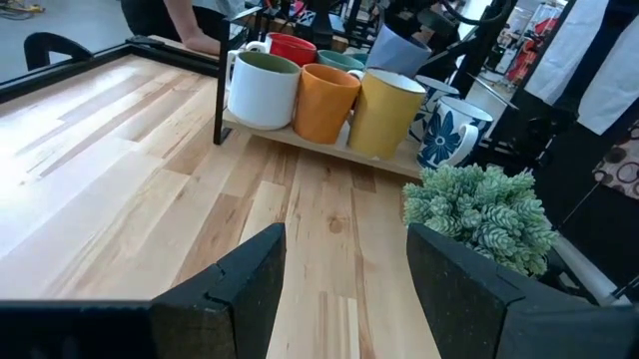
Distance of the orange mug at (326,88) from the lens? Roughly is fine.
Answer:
44 centimetres
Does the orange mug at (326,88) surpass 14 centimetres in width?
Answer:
No
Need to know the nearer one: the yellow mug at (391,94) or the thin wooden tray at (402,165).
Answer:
The yellow mug
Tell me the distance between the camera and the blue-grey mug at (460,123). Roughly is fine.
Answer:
46 centimetres
